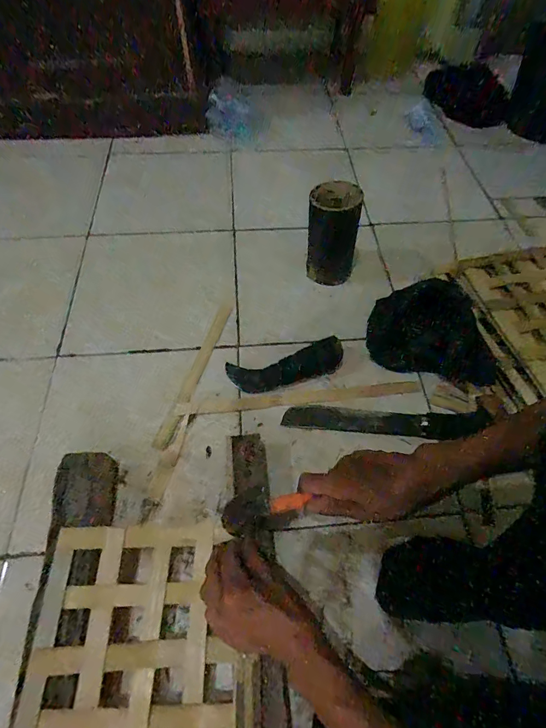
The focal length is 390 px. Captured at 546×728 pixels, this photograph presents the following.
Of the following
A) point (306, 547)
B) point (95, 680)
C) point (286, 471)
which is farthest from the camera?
point (286, 471)

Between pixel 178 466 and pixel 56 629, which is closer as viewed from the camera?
pixel 56 629

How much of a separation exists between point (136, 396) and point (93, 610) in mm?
289

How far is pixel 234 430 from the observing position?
57.6cm

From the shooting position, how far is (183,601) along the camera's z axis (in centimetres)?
41.8

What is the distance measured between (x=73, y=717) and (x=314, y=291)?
645mm

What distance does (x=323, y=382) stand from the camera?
0.61 meters

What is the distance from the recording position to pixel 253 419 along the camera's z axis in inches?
22.99

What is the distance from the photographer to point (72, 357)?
2.070 feet

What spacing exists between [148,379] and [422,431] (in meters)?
0.43

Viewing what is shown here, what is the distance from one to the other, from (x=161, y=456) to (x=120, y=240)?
1.522 ft

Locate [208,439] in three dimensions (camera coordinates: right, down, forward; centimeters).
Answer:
(-9.5, 11.2, 57.0)

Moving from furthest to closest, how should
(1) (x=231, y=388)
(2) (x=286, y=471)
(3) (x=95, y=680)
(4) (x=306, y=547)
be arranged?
(1) (x=231, y=388)
(2) (x=286, y=471)
(4) (x=306, y=547)
(3) (x=95, y=680)

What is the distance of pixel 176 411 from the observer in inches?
23.12

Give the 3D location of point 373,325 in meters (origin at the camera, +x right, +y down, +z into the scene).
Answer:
(0.172, -0.065, 0.656)

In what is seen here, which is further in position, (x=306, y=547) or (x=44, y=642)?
(x=306, y=547)

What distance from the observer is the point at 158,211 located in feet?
3.16

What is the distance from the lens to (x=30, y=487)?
0.52 m

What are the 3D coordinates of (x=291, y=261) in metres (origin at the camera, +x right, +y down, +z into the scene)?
(0.034, -0.190, 0.720)

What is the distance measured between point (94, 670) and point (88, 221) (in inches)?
30.66

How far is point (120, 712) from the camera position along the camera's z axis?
0.37 metres

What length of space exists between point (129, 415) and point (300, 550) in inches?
12.46
